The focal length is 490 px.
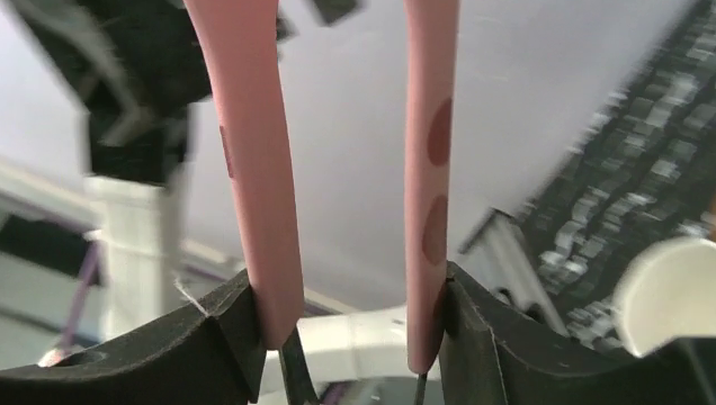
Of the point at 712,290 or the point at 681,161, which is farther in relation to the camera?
the point at 681,161

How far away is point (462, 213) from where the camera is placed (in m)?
0.760

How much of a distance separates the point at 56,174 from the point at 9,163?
0.065 meters

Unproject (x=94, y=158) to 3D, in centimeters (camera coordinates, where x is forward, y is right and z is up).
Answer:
(34.7, -18.4, 3.1)

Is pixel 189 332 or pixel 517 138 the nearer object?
pixel 189 332

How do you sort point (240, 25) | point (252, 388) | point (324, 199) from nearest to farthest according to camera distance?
point (240, 25) → point (252, 388) → point (324, 199)

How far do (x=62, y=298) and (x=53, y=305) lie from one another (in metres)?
0.065

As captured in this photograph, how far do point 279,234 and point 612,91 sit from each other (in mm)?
680

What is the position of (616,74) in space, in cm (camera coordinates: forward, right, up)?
(64.4, 34.7, 17.2)

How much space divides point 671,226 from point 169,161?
1.458ft

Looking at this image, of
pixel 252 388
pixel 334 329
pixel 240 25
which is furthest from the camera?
pixel 334 329

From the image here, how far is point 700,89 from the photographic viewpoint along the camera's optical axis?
19.26 inches

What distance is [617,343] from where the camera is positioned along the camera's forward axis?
0.444 m

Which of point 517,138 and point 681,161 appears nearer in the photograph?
point 681,161

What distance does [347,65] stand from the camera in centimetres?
65.1

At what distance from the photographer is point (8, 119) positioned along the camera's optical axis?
693mm

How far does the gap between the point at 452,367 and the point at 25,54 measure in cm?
74.1

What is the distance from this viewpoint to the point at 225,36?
0.084 metres

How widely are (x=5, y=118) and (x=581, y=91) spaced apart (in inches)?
31.42

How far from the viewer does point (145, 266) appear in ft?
1.299

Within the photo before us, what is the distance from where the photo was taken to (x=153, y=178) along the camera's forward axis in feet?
1.162

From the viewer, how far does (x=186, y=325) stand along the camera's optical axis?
0.091 m

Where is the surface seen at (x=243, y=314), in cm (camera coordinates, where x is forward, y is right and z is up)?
(11.2, -2.6, -2.6)
